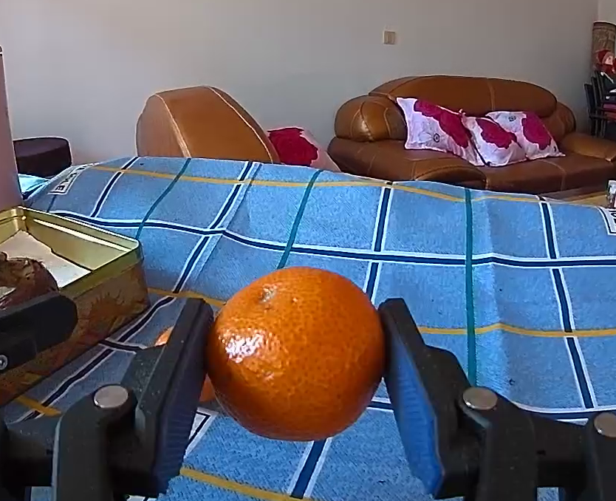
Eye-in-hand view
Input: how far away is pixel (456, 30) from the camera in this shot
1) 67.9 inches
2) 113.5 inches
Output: 2
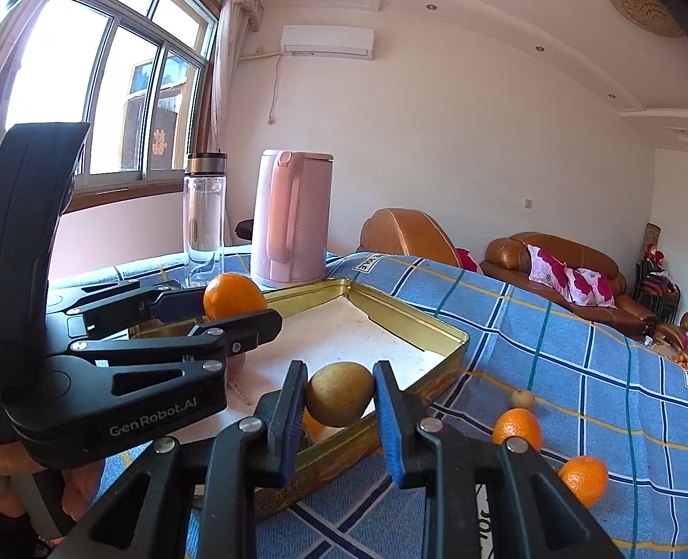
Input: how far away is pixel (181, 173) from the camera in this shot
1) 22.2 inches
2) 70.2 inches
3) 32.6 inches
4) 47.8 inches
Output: 2
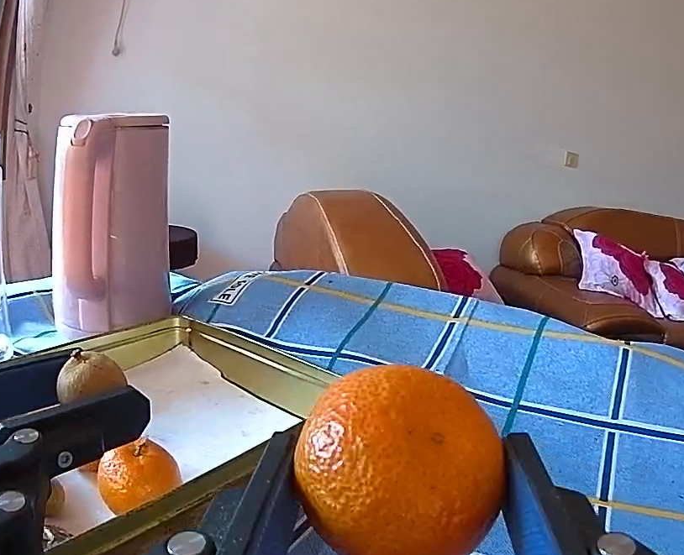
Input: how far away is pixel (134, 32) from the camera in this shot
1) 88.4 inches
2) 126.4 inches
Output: 1
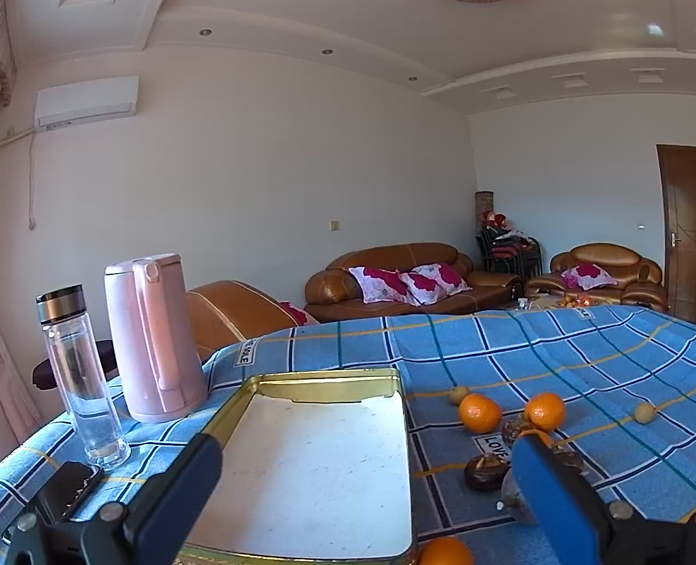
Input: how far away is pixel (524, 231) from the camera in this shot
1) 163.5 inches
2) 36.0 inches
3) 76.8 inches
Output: 1
